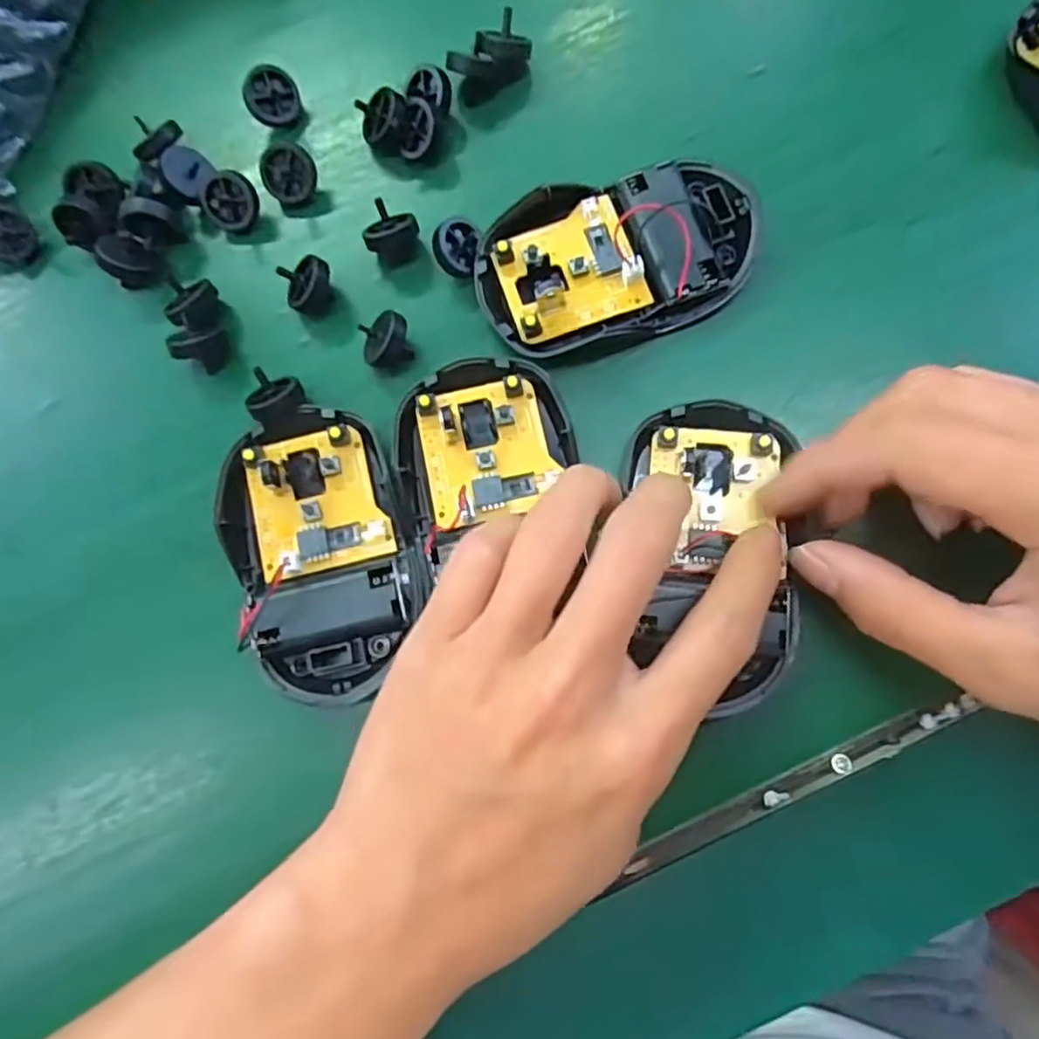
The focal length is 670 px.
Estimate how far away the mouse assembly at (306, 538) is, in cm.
22.6
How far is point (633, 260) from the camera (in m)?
0.22
